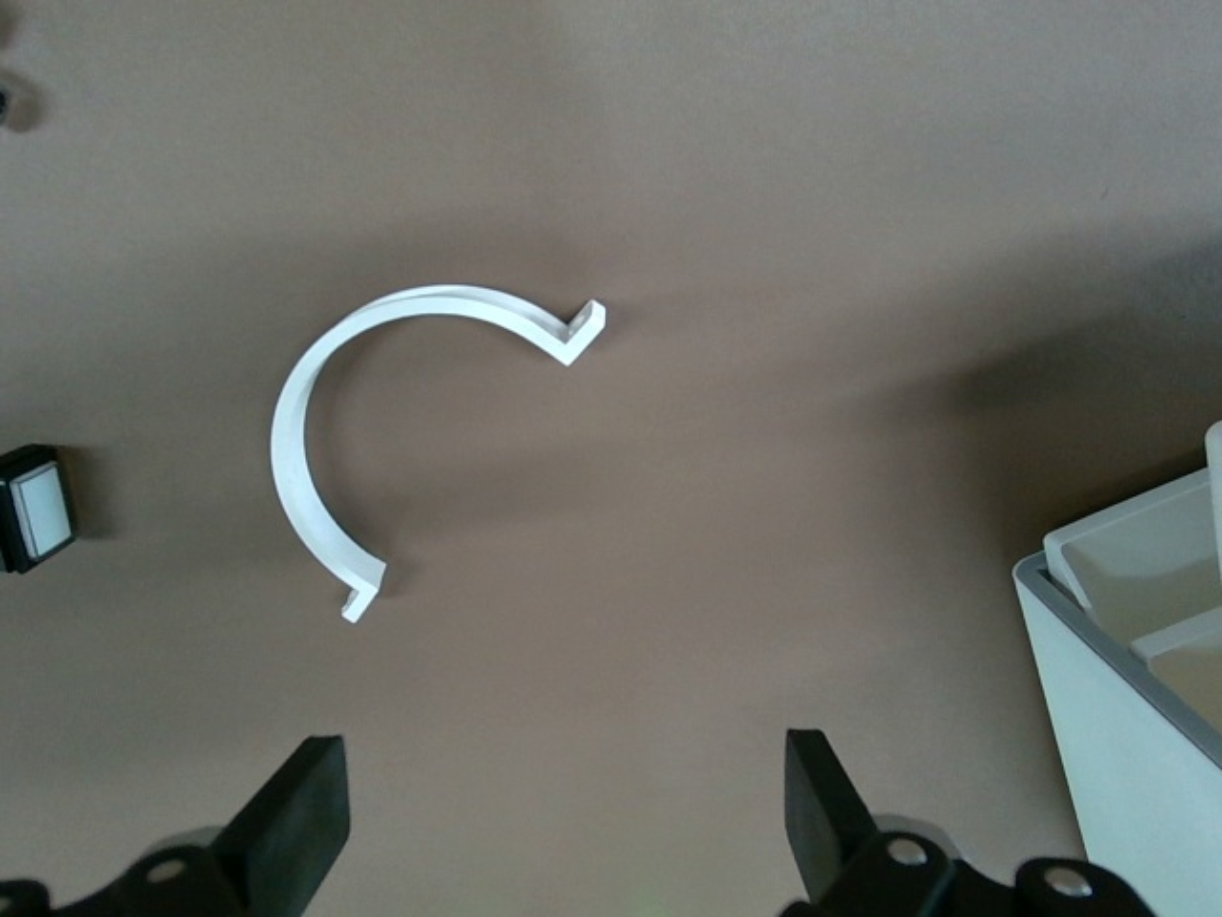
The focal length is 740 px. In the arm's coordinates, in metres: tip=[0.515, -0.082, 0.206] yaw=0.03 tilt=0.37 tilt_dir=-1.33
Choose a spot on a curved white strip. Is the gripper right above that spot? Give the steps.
Curved white strip: at (520, 316)
Going straight down, the gripper lands at: (557, 406)
Gap right in the image ≈ -0.014 m
Gap up in the image ≈ 0.047 m
Image right, in the arm's axes = (cos(yaw), sin(yaw)) = (cos(0.03), sin(0.03)) = (1.000, 0.030)
Image up, in the arm's axes = (-sin(yaw), cos(yaw)) = (-0.030, 1.000)
Move = gap right × image right + gap up × image up = -0.014 × (1.000, 0.030) + 0.047 × (-0.030, 1.000) = (-0.015, 0.047) m
Goal = tip + move = (0.515, -0.082) + (-0.015, 0.047) = (0.500, -0.035) m
Length of the move = √((-0.015)² + 0.047²) = 0.049 m
Lined up (within 0.02 m)? 0.049 ≥ 0.02, so no
